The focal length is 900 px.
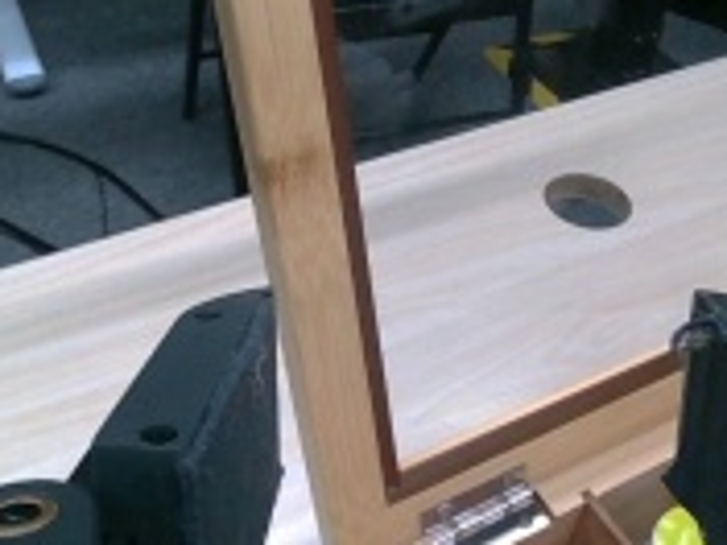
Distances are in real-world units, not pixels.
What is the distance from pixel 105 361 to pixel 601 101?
0.821ft

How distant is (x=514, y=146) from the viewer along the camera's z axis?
24.3 cm

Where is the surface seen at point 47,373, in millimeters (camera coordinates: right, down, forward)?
(-137, 44, 395)

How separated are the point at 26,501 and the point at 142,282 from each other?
0.377 metres

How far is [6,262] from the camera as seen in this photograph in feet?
4.407

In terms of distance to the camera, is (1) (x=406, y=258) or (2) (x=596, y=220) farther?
(2) (x=596, y=220)

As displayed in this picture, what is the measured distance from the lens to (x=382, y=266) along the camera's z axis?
0.757 feet

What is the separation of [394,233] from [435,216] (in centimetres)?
1.3

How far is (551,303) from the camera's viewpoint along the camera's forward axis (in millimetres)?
267

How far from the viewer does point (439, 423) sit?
0.845 feet

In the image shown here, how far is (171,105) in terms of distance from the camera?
166.9 centimetres

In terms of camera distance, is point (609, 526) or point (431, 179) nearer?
point (431, 179)

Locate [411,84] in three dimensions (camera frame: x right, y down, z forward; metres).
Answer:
(0.012, -0.045, 0.219)

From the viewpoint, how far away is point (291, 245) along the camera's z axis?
213mm

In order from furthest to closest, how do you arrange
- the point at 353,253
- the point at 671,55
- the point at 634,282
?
the point at 634,282 → the point at 671,55 → the point at 353,253

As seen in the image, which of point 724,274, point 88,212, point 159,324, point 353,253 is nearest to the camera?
point 353,253

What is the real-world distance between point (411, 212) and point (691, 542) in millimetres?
134

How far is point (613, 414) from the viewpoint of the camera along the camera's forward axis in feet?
0.932

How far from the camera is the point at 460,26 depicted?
222mm

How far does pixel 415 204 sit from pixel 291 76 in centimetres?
4.9

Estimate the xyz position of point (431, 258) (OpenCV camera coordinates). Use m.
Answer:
(0.018, -0.004, 0.239)

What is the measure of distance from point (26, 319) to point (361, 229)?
0.251m

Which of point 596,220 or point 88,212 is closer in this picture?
point 596,220
